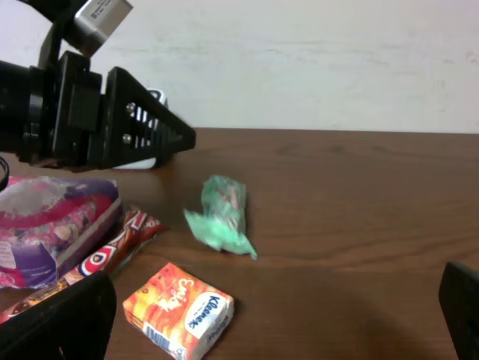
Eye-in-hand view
If the red snack packet at (x=141, y=225) stays put and the purple-red packet at (x=30, y=229) is nudged so they touch, which way is the purple-red packet at (x=30, y=229) nudged, right or left, as the camera sees it? Right.
Nudging the pale green packet at (x=217, y=226) sideways with fingers on its left side in the camera's view: toward the gripper or away from the gripper? Toward the gripper.
In the camera's view, which way would the red snack packet at (x=141, y=225) need to slide to line up with the purple-red packet at (x=30, y=229): left or right? Left.
